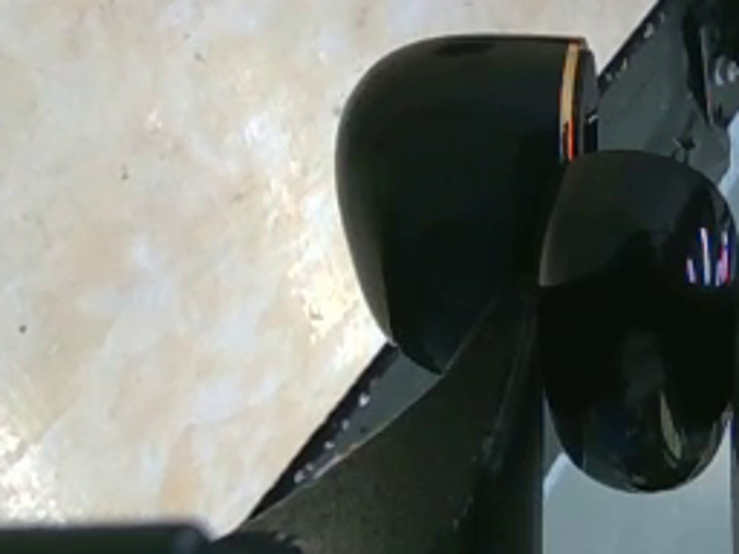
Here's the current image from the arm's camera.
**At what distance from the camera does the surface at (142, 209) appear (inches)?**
It's roughly 11.2 in from the lens.

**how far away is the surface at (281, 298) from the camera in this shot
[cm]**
Somewhere near 33.3 cm.

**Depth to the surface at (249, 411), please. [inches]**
13.2 in, roughly.

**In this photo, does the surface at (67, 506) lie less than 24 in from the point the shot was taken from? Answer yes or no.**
Yes.

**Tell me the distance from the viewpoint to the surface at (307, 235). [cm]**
Close to 33.5 cm.

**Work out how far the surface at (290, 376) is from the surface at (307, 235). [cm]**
Close to 3.8 cm.

